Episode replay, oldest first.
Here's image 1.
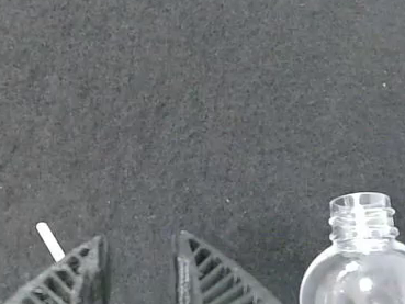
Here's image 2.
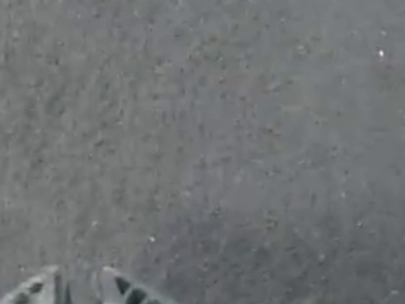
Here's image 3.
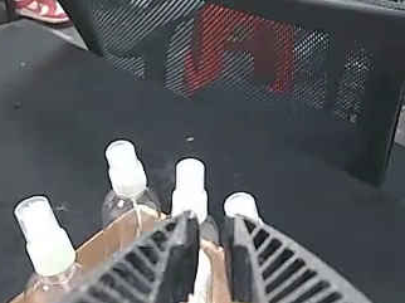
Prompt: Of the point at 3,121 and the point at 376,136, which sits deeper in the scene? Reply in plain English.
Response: Ranking the point at 3,121 and the point at 376,136 by depth, the farther comes out as the point at 3,121.

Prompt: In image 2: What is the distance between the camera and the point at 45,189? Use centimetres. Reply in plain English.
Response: The z-distance from the camera to the point at 45,189 is 16.7 cm.

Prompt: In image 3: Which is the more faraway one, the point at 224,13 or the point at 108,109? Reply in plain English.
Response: Of the point at 224,13 and the point at 108,109, the one with the larger depth is the point at 108,109.

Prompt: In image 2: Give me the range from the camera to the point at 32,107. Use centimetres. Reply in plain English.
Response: In camera coordinates, the point at 32,107 has a depth of 17.1 cm.

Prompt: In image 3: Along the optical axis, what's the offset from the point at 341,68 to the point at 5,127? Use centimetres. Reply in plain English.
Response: Depth-wise, the point at 5,127 exceeds the point at 341,68 by 13.3 cm.

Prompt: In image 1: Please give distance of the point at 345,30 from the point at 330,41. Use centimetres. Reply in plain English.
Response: In the real scene, the point at 345,30 and the point at 330,41 are separated by 0.9 cm, point to point.

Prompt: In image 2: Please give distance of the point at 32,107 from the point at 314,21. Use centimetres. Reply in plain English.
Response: Going straight from the point at 32,107 to the point at 314,21 covers 8.0 cm.

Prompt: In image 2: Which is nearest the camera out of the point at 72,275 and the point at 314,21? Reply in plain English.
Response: Between the point at 314,21 and the point at 72,275, the nearer to the camera turns out to be the point at 72,275.

